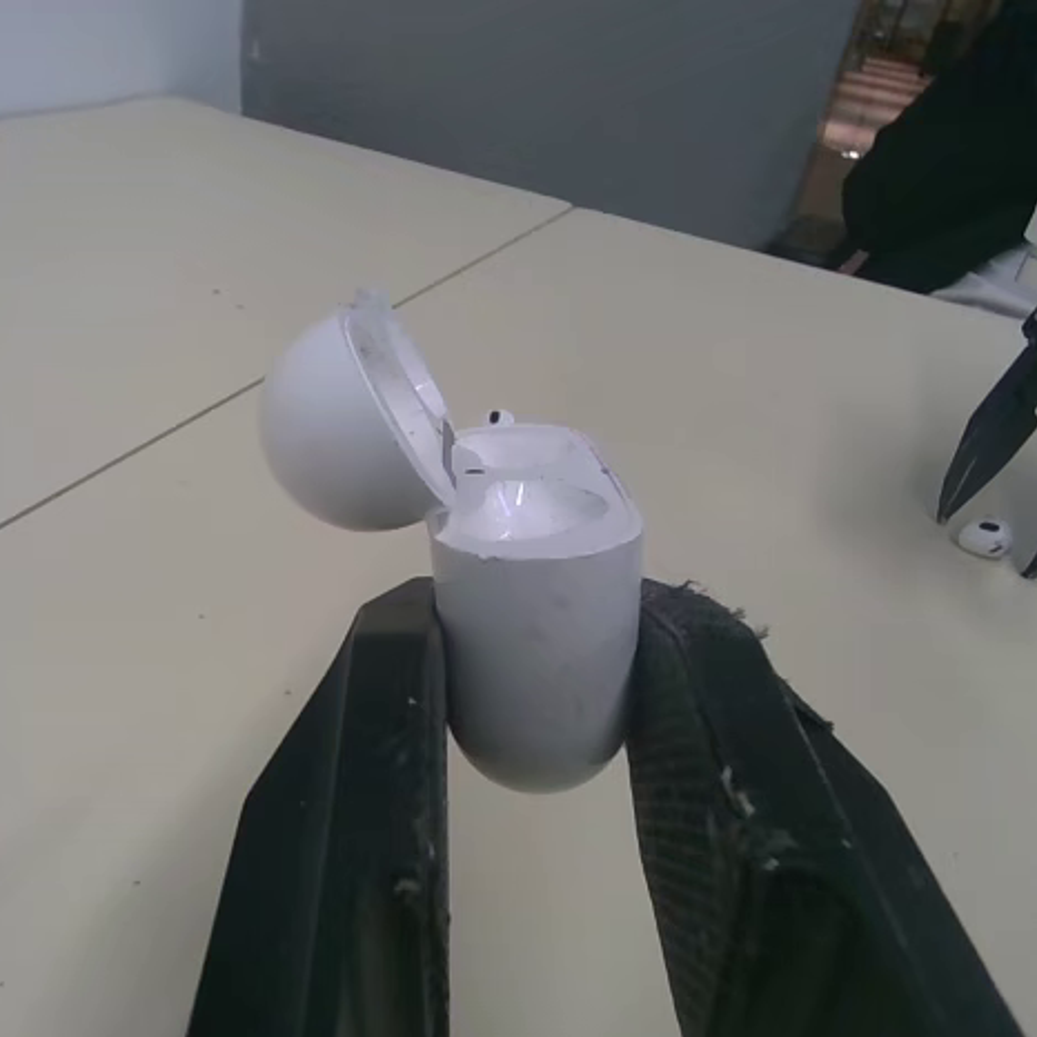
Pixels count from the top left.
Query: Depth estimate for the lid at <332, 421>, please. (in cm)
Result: ~8.0 cm.
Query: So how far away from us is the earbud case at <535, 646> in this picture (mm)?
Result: ~76 mm.
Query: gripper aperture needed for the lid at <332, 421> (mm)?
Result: ~18 mm.
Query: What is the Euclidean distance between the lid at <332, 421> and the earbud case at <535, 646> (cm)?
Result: ~2.7 cm.
